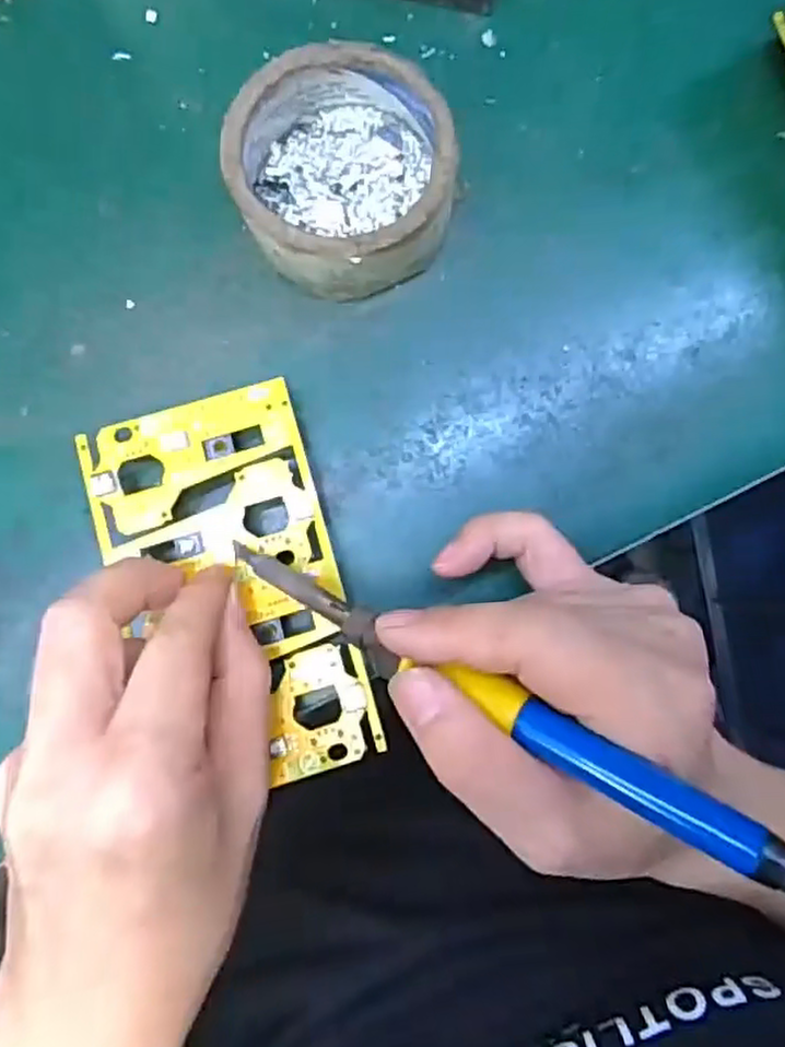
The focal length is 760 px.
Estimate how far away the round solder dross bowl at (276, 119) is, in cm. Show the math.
Opposite edges: (338, 40), (338, 300)
Physical size ≈ 10.2 cm
Apparent size = 300 - 40 = 260 px
Depth = focal length * physical size / apparent size = 760 * 10.2 / 260 = 29.8 cm
